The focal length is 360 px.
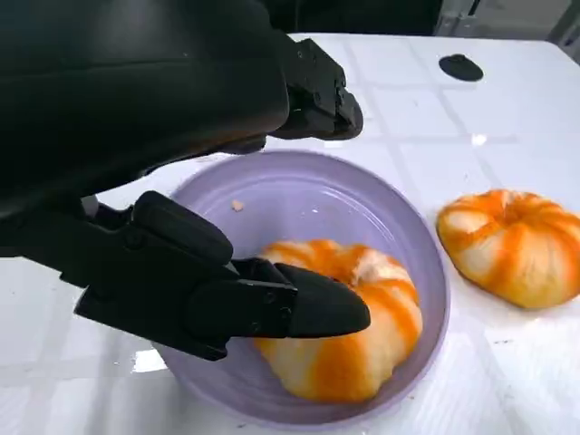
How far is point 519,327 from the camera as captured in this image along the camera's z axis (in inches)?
9.75

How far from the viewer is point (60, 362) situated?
7.98 inches

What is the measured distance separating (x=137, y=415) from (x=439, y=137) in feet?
1.151

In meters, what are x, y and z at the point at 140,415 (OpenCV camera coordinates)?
(-0.083, 0.107, 0.191)

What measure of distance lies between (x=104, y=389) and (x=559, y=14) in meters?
0.936

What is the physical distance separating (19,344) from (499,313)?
31.1 centimetres

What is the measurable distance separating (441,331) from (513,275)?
0.247 feet

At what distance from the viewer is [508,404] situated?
21.6 cm

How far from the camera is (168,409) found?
0.638 feet

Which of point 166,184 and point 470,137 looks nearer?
point 166,184

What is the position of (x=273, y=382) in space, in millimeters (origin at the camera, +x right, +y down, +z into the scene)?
(-12, 94, 203)

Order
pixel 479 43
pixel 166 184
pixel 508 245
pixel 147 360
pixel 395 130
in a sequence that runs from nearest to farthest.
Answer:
pixel 147 360, pixel 508 245, pixel 166 184, pixel 395 130, pixel 479 43

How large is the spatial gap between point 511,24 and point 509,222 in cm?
61.4

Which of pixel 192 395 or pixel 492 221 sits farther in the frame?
pixel 492 221

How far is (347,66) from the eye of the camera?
430 mm

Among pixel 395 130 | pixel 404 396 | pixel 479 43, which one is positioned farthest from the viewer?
pixel 479 43

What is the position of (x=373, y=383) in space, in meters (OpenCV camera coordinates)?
(0.038, 0.079, 0.170)

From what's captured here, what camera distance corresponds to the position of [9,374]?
196 millimetres

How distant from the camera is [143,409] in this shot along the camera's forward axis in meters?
0.193

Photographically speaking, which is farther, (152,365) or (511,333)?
(511,333)

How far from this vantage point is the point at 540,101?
0.434 metres

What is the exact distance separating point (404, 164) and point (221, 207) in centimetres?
17.7

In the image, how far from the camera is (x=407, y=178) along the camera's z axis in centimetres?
32.5
